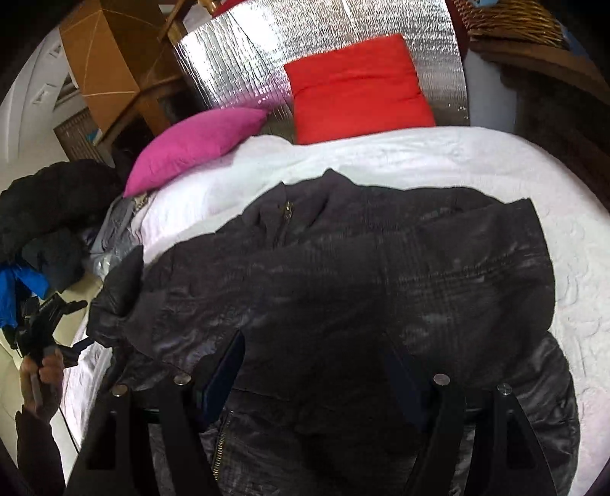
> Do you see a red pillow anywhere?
Yes.
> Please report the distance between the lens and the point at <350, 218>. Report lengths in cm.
25.5 cm.
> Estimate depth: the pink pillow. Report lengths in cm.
44.5 cm.
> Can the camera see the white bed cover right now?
Yes.
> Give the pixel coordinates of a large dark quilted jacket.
<343, 289>
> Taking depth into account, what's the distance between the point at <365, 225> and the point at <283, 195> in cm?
16.6 cm.
